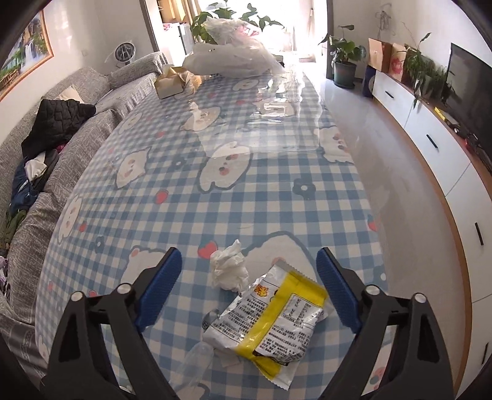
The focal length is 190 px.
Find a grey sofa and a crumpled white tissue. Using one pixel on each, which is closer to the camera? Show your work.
Grey sofa: pixel (97, 132), depth ≈ 77.0 cm
Crumpled white tissue: pixel (228, 267), depth ≈ 15.9 cm
Compare the depths: 15.9 < 77.0
Closer: crumpled white tissue
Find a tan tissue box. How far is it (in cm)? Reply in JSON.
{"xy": [171, 81], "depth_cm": 48.0}
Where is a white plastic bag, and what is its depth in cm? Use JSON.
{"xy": [233, 58], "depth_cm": 45.5}
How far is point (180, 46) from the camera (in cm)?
190.8
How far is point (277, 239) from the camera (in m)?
0.198
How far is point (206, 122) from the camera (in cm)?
36.2
